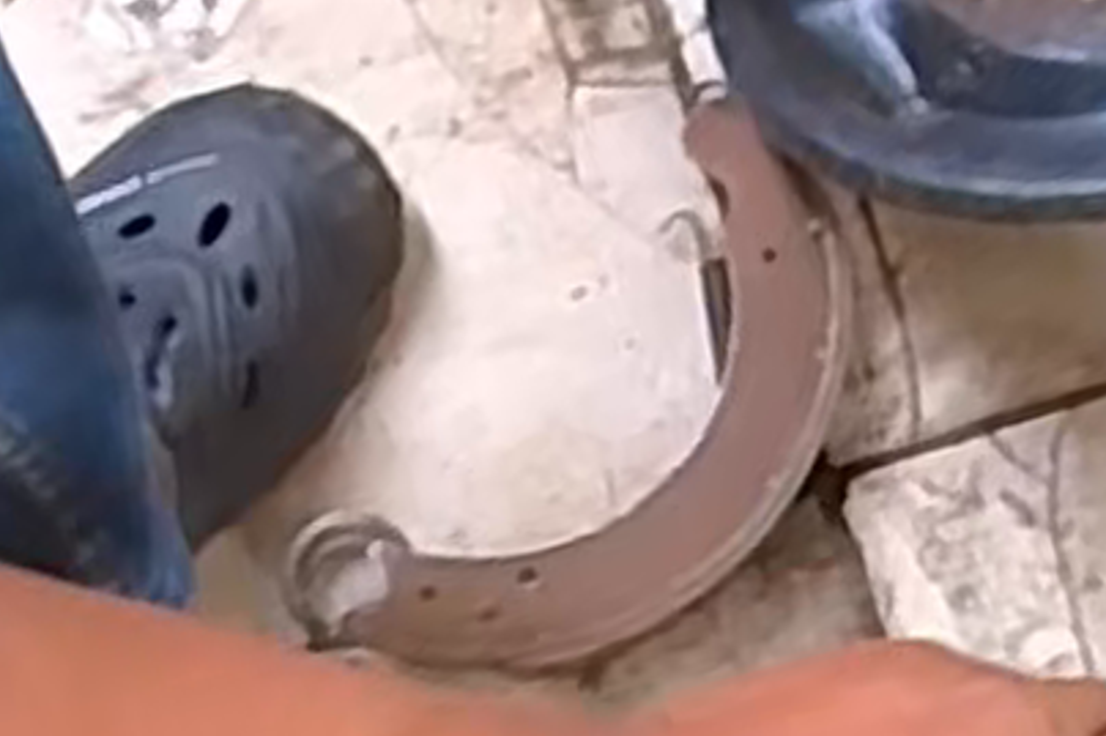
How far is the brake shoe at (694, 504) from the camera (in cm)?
72.4
